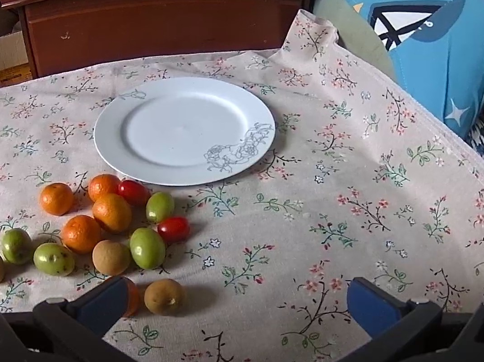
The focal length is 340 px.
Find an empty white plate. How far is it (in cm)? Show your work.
Pixel: (107, 132)
Edge pixels: (93, 135), (276, 128)
Apparent size = √((276 - 93)² + (135 - 128)²) = 183 px
Actual size ≈ 20.6 cm
Depth = focal length · actual size / apparent size = 340 · 20.6 / 183 = 38.3 cm
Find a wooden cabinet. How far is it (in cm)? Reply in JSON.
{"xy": [161, 20], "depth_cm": 44.4}
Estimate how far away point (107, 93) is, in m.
0.43
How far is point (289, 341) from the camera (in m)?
0.22
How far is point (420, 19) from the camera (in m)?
0.27
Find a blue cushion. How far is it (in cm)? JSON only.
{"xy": [431, 42], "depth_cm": 26.0}
